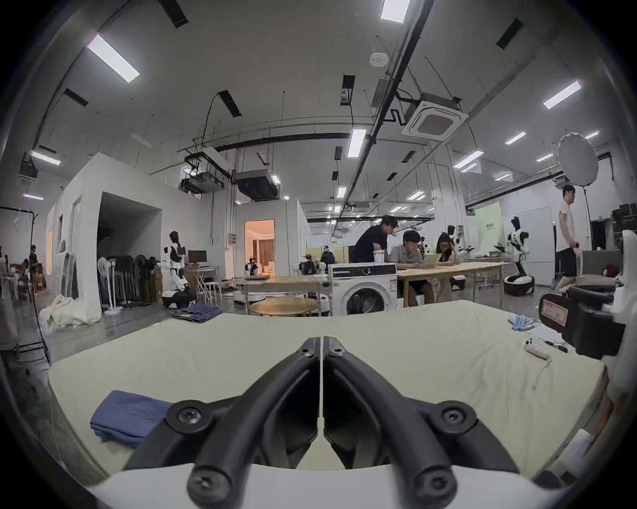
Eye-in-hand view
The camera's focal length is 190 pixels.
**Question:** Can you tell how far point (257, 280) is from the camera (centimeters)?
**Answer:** 177.2 cm.

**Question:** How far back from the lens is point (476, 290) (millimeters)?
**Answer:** 3419 mm.

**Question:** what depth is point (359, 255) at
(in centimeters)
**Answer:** 245.3 cm.

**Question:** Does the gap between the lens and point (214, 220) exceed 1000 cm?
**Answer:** No.

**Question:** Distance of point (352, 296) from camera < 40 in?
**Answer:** No.

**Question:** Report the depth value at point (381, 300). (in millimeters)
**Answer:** 1620 mm.

